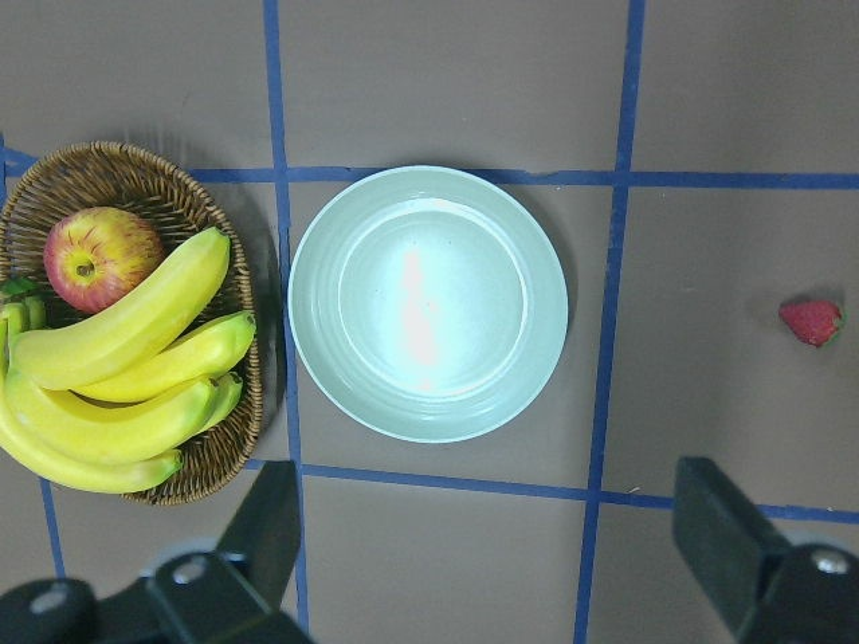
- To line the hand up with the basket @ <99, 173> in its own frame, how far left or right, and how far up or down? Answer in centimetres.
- Go 26.3 cm left and 8.2 cm up.
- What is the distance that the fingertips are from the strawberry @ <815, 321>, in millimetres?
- Roughly 329 mm.
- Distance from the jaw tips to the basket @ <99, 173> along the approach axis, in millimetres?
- 309 mm in the pointing direction.
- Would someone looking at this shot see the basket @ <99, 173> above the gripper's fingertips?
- Yes.
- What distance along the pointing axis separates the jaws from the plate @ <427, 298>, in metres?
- I'd say 0.298 m.
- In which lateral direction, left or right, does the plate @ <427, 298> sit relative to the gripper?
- The plate @ <427, 298>? left.
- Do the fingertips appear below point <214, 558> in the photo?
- No.
